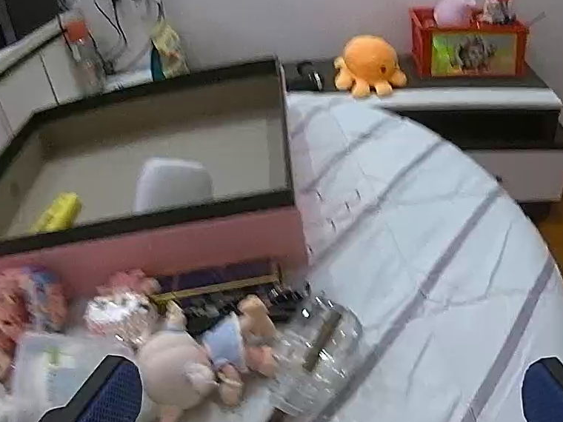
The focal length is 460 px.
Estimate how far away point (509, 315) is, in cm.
23.8
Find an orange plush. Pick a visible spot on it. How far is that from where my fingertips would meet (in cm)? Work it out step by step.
Where the fingertips would meet: pixel (332, 359), depth ~ 12.9 cm
Orange plush: pixel (367, 64), depth ~ 112.4 cm
Forward = object depth - fingertip depth = 112.4 - 12.9 = 99.5 cm
Right of the fingertips ~ 9.9 cm
Down from the fingertips ~ -47.2 cm
Distance = sqrt(forward**2 + right**2 + down**2) = sqrt(99.5**2 + 9.9**2 + (-47.2)**2) = 110.6 cm
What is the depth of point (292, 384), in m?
0.204
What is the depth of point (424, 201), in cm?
31.8
